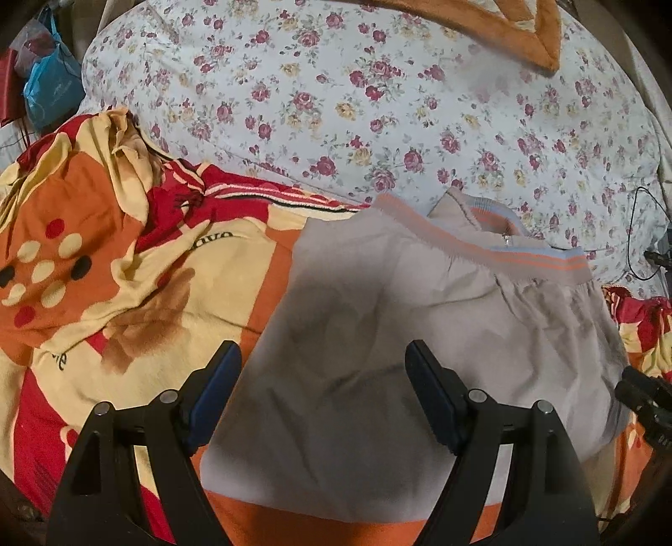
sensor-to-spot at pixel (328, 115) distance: 11.1 inches
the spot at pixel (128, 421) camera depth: 2.2 inches
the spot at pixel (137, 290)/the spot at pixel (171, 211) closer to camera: The spot at pixel (137, 290)
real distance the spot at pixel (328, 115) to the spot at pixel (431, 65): 6.7 inches
